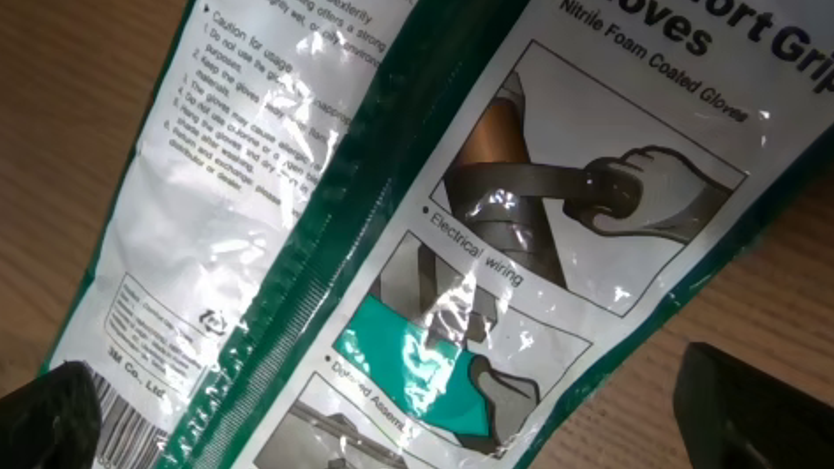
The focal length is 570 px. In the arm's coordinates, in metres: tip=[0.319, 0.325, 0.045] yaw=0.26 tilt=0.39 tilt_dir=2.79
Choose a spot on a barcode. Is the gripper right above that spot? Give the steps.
Barcode: at (129, 445)
Where the gripper would land: (428, 314)
Error right in the picture: about -0.097 m
Error up in the picture: about -0.060 m
Picture right, in the arm's axes = (cos(yaw), sin(yaw)) = (cos(0.26), sin(0.26)) = (0.966, 0.257)
Picture up, in the arm's axes = (-sin(yaw), cos(yaw)) = (-0.257, 0.966)
Move = error right * picture right + error up * picture up = -0.097 * (0.966, 0.257) + (-0.060) * (-0.257, 0.966) = (-0.078, -0.083) m
Goal = tip + move = (0.319, 0.325) + (-0.078, -0.083) = (0.241, 0.242) m
Distance to move = sqrt((-0.078)^2 + (-0.083)^2) = 0.114 m
Lined up (within 0.02 m)? 0.114 >= 0.02, so no
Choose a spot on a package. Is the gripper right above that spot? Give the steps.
Package: at (513, 83)
Where the gripper would land: (428, 314)
Error right in the picture: about 0.017 m
Error up in the picture: about 0.052 m
Picture right, in the arm's axes = (cos(yaw), sin(yaw)) = (cos(0.26), sin(0.26)) = (0.966, 0.257)
Picture up, in the arm's axes = (-sin(yaw), cos(yaw)) = (-0.257, 0.966)
Move = error right * picture right + error up * picture up = 0.017 * (0.966, 0.257) + 0.052 * (-0.257, 0.966) = (0.003, 0.055) m
Goal = tip + move = (0.319, 0.325) + (0.003, 0.055) = (0.322, 0.380) m
Distance to move = sqrt(0.003^2 + 0.055^2) = 0.055 m
Lined up (within 0.02 m)? 0.055 >= 0.02, so no
